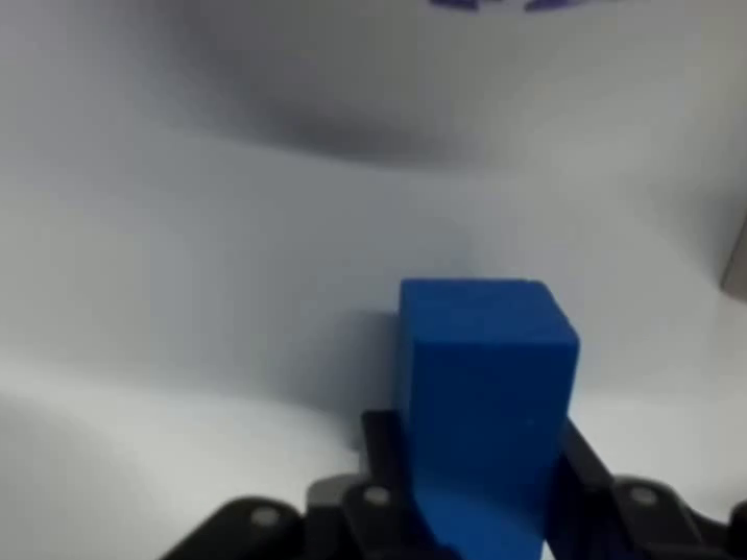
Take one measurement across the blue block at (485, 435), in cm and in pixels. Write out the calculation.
Physical size ≈ 2.9 cm
Edge pixels: (403, 432), (561, 438)
Apparent size = √((561 - 403)² + (438 - 432)²) = 158 px
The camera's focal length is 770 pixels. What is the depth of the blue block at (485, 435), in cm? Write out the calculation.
Distance from the camera = focal length × physical size / apparent size = 770 × 2.9 / 158 = 14.1 cm
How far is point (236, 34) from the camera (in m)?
0.163
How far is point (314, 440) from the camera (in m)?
0.189
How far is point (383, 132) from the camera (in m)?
0.171
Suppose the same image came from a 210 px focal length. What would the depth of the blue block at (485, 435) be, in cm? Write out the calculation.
Distance from the camera = focal length × physical size / apparent size = 210 × 2.9 / 158 = 3.9 cm
